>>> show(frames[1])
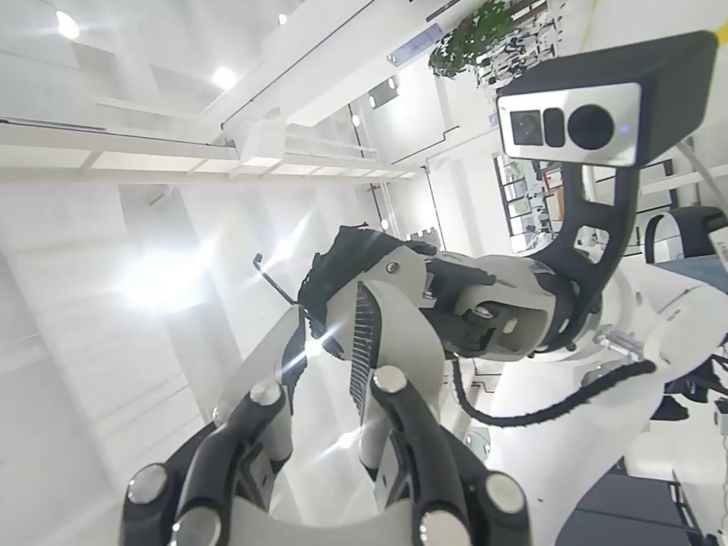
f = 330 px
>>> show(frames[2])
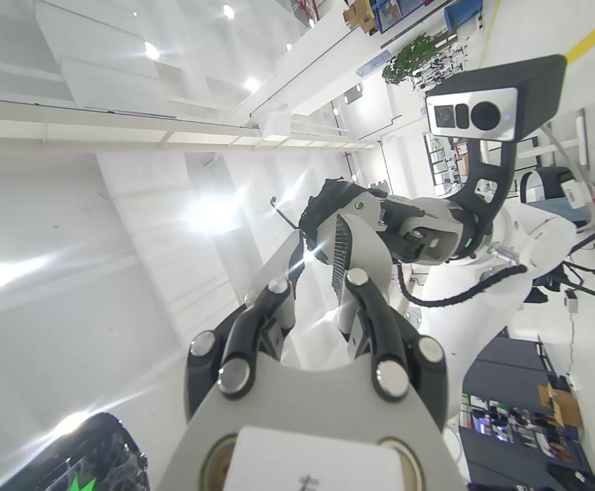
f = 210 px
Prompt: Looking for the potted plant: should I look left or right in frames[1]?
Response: right

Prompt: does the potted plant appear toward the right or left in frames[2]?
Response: right

